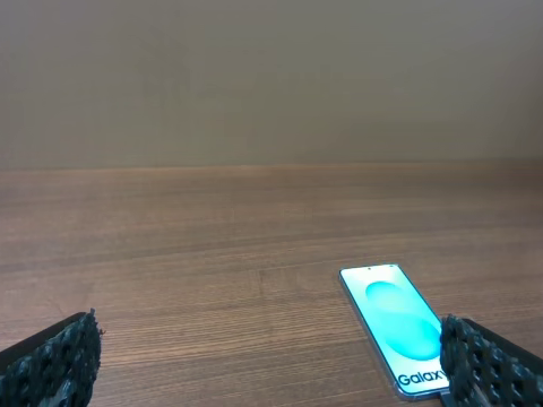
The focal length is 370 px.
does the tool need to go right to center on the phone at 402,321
yes
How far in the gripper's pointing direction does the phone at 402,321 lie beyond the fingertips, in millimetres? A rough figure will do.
177
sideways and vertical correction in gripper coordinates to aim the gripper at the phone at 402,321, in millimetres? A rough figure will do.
111 to the right and 166 down
